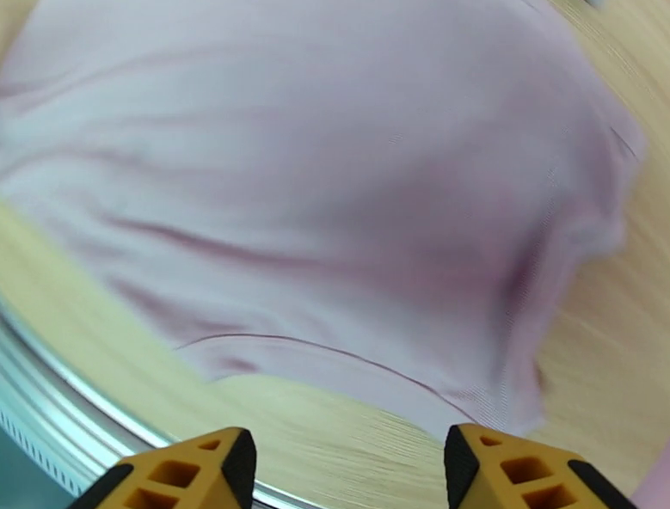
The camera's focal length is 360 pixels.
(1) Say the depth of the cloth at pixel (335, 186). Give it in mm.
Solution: It's roughly 190 mm from the lens.
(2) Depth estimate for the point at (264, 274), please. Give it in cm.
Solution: Close to 19.4 cm.
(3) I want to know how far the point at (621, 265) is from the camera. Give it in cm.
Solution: Roughly 19.5 cm from the viewpoint.
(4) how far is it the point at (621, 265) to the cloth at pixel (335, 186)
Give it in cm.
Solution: Straight line: 20.8 cm.
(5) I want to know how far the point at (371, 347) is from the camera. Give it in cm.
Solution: Close to 19.8 cm.
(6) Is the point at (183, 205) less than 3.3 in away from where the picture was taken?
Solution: no
